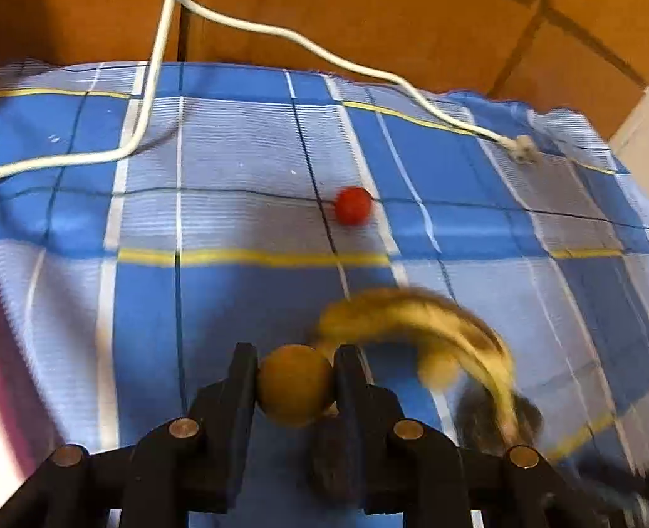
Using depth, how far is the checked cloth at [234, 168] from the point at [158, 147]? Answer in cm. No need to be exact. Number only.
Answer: 6
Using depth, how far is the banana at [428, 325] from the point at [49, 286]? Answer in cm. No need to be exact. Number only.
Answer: 19
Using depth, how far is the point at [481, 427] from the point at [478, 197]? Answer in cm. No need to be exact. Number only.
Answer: 21
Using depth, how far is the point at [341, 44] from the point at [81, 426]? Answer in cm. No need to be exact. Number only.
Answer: 39
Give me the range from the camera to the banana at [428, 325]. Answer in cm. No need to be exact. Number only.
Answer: 20
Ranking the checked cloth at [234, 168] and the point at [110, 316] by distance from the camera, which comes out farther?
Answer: checked cloth at [234, 168]
